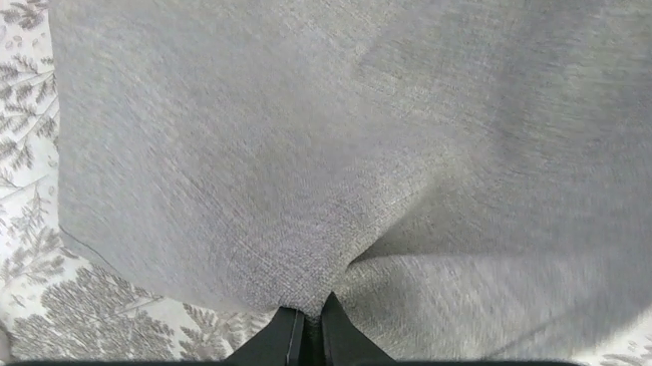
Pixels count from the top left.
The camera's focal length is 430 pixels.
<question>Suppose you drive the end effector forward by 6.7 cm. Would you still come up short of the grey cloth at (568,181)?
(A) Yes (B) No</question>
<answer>A</answer>
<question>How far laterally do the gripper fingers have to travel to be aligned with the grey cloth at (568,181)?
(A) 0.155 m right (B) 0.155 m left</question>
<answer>A</answer>
